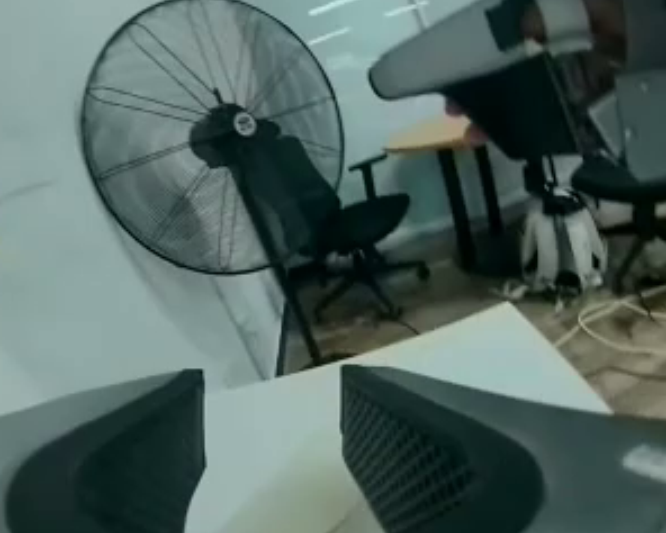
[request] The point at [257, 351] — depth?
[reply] 1.276 m
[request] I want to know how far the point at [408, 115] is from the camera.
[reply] 1.999 m
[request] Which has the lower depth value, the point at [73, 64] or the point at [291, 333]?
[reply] the point at [73, 64]
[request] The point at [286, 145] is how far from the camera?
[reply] 0.990 m
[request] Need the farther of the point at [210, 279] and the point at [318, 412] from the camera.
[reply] the point at [210, 279]
